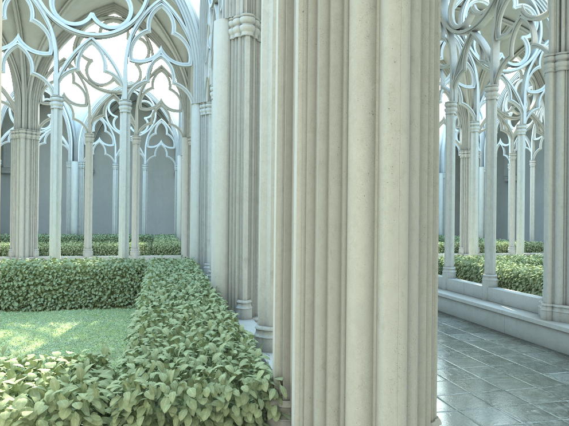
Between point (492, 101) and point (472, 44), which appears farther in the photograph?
point (472, 44)

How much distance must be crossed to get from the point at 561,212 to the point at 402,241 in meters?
5.96

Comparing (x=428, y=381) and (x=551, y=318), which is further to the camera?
(x=551, y=318)

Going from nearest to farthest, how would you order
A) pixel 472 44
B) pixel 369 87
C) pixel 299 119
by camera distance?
pixel 369 87 < pixel 299 119 < pixel 472 44

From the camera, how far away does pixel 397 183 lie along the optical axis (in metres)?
2.06

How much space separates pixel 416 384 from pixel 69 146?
22.6m

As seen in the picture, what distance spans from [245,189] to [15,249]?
10.6m

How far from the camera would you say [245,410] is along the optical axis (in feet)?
8.48

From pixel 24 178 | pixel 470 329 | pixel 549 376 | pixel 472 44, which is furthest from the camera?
pixel 24 178

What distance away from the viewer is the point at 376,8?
2139mm

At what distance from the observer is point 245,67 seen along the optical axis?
19.0 ft

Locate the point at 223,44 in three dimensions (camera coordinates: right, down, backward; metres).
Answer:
(-0.71, -1.97, -5.94)

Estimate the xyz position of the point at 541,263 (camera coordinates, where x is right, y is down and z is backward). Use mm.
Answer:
(5667, 1108, -11245)

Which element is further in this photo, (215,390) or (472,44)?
(472,44)

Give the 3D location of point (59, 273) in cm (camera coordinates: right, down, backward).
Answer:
(-394, 106, -887)

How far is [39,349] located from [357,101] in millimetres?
5742

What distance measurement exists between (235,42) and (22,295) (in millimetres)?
6039

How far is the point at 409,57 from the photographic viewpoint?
6.86ft

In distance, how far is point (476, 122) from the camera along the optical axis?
472 inches

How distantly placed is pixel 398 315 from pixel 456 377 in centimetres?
410

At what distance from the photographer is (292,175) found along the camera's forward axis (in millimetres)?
2646

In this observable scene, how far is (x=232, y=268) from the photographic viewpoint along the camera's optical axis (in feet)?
19.3

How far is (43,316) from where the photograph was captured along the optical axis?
8345mm
